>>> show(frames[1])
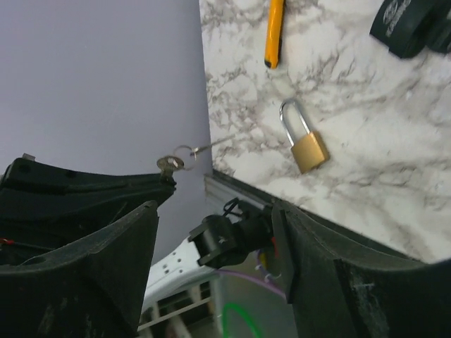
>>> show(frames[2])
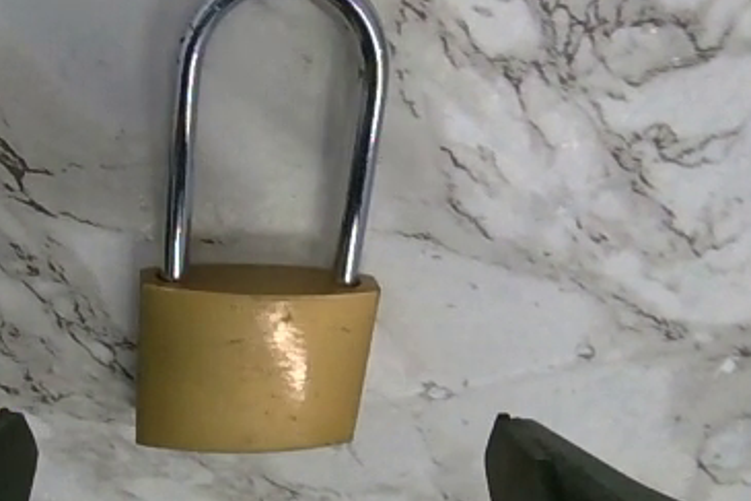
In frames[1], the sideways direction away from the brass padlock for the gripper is left.
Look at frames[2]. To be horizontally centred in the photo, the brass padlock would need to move right.
